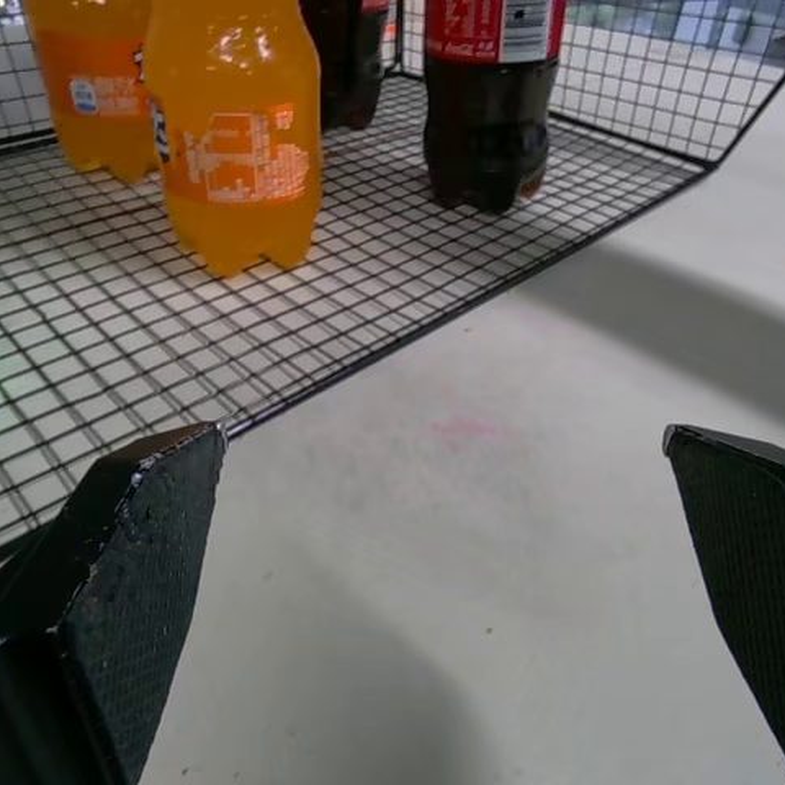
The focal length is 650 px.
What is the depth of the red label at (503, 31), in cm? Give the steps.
Real size ~ 6.0 cm
Edges: (426, 31), (561, 31)
Size in the image = 561 - 426 = 135 px
Depth = focal length * real size / size in the image = 650 * 6.0 / 135 = 28.9 cm
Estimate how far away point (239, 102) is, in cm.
22.2
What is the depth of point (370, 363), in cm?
23.1
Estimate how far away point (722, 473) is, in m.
0.09
